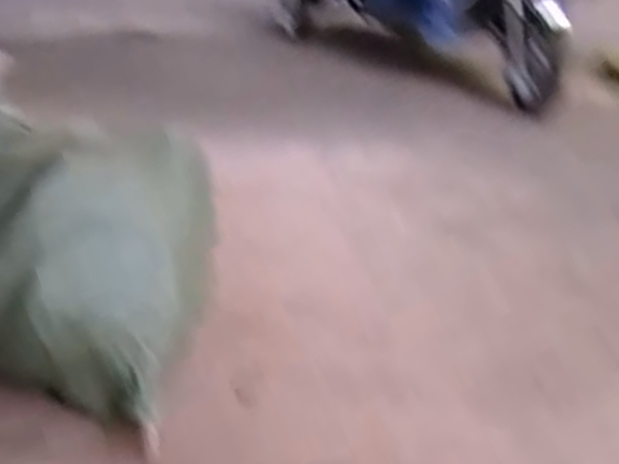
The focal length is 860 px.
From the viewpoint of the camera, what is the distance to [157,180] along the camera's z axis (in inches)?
60.94

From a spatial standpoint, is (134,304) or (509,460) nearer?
(134,304)

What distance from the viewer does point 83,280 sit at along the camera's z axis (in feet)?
4.49

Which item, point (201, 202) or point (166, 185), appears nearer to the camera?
point (166, 185)

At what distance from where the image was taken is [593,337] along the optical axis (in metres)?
1.96

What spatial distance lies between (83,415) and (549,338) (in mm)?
1043

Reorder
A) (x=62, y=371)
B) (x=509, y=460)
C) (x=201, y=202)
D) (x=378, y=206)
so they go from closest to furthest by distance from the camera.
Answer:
(x=62, y=371) → (x=509, y=460) → (x=201, y=202) → (x=378, y=206)

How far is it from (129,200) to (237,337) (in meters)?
0.39

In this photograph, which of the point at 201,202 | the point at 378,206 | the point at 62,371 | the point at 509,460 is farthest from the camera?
the point at 378,206

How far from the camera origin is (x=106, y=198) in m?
1.42

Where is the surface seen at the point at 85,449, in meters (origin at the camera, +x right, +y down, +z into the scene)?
(-0.348, 0.338, 1.310)

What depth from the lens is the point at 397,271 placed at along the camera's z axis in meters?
2.12

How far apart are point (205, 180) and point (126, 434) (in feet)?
1.86

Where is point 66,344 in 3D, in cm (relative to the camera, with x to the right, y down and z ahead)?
(-39.3, 18.4, 136.2)

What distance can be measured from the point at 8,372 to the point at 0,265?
0.581 ft

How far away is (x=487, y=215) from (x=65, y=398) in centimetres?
142.5

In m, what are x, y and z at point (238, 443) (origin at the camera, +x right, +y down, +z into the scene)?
(-0.117, 0.345, 1.415)

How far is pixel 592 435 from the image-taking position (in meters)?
1.65

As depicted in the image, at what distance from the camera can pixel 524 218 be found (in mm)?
2403

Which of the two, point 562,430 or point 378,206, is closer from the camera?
point 562,430

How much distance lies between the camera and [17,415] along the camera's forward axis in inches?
52.85

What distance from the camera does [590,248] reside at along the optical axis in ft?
7.36

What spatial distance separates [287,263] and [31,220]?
0.77 metres
